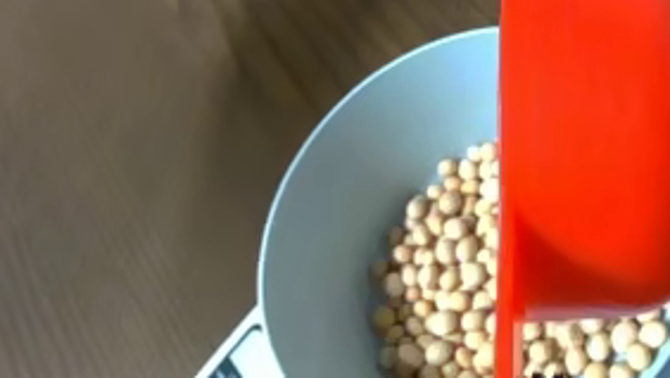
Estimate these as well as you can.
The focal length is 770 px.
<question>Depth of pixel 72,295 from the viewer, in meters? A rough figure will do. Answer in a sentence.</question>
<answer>The camera sees pixel 72,295 at a depth of 0.38 m.</answer>
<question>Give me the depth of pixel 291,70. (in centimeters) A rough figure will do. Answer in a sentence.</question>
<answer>Looking through the camera, pixel 291,70 is about 37 cm away.</answer>
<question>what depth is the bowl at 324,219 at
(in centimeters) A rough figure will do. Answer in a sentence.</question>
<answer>Measured from the camera, the bowl at 324,219 is 23 cm away.</answer>
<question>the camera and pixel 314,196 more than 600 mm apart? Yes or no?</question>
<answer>No.</answer>
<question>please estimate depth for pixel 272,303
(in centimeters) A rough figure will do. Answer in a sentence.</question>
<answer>From the viewpoint of this photo, pixel 272,303 is 21 cm away.</answer>
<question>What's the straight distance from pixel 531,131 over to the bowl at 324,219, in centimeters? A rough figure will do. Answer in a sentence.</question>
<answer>The bowl at 324,219 lies at a distance from pixel 531,131 of about 14 cm.</answer>
